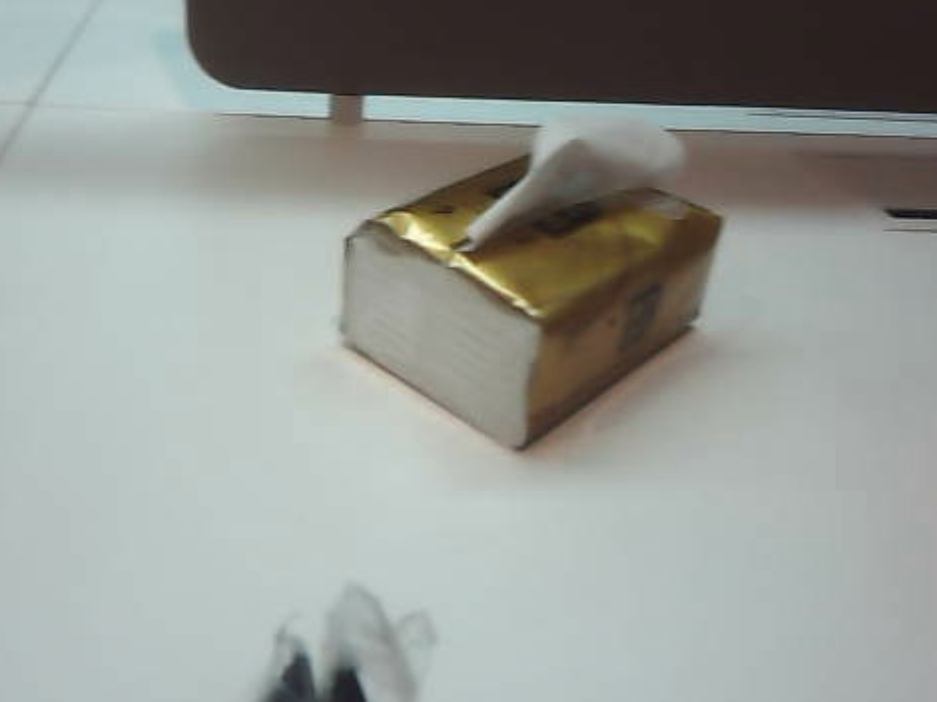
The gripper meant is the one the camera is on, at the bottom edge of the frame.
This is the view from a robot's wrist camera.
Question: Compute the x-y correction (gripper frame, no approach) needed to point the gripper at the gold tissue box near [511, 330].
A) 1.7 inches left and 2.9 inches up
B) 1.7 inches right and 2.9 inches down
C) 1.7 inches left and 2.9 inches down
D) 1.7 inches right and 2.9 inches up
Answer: B)

